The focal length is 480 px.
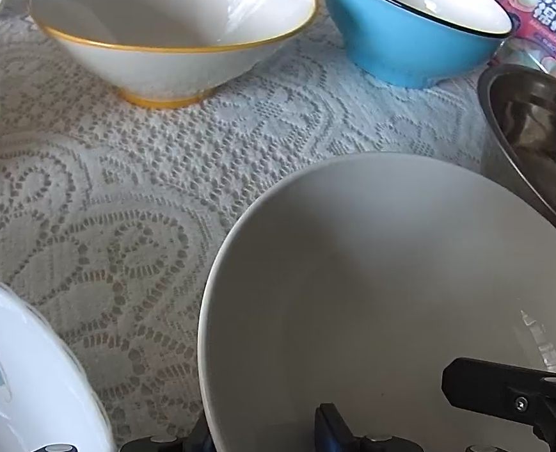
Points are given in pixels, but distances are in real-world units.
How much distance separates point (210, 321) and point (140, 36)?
0.222 metres

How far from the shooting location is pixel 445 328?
0.186m

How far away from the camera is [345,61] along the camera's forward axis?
0.330 m

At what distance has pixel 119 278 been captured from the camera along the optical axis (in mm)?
192

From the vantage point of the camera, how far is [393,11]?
258 mm

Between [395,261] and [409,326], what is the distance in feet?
0.090

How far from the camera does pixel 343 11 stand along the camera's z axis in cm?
28.8

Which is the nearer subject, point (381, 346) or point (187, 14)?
point (381, 346)

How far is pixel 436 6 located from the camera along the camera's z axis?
0.342 metres

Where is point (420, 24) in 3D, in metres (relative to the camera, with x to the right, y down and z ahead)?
(0.083, -0.122, 0.257)

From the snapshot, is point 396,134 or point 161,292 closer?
point 161,292

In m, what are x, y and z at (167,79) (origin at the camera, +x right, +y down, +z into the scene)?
(-0.050, -0.070, 0.212)

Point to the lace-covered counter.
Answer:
(115, 200)

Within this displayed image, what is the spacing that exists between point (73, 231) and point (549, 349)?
8.30 inches

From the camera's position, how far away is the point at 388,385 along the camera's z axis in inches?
6.76

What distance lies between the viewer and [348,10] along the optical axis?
0.282 m

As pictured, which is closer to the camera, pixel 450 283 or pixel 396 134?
pixel 450 283

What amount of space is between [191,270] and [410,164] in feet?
0.327
